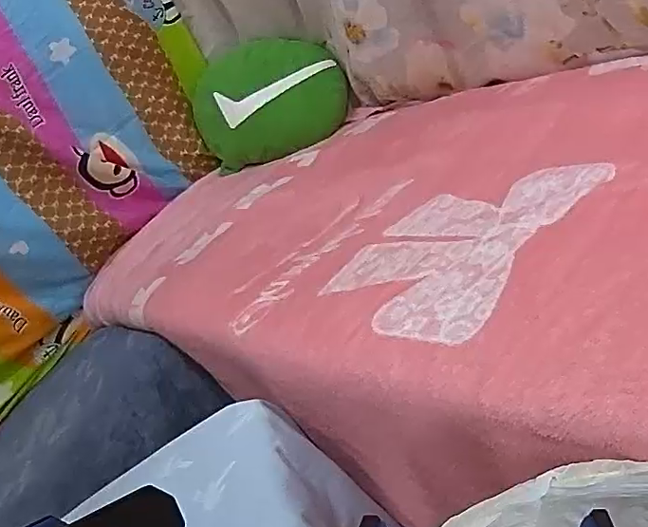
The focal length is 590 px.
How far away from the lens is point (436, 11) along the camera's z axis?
3.270ft

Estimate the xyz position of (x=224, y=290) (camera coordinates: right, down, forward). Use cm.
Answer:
(-12.5, 2.9, 73.3)

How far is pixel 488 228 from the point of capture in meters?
0.529

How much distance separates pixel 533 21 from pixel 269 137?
0.616 metres

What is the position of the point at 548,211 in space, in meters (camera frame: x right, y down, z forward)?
(0.197, -0.051, 0.500)

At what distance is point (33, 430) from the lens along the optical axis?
3.045ft

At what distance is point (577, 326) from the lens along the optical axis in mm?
355

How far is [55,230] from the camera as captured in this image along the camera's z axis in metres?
1.131

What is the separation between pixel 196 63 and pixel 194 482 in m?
1.097

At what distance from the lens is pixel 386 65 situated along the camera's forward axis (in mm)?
1170

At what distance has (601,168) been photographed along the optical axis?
0.523m

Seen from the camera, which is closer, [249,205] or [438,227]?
[438,227]

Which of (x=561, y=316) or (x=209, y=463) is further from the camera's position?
(x=209, y=463)

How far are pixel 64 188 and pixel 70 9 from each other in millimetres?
393

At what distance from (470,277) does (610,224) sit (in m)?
0.123

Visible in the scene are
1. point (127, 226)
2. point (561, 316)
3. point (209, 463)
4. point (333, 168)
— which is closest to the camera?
point (561, 316)

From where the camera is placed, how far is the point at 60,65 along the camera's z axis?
111.3cm

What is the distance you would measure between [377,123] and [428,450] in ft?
2.600

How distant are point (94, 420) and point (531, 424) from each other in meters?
0.717

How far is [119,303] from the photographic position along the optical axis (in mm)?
1044

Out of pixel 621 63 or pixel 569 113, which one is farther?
pixel 621 63

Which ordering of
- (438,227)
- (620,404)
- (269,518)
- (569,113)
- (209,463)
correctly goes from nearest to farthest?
(620,404) < (269,518) < (209,463) < (438,227) < (569,113)

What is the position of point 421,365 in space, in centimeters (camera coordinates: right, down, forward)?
(6.9, 7.2, 40.7)
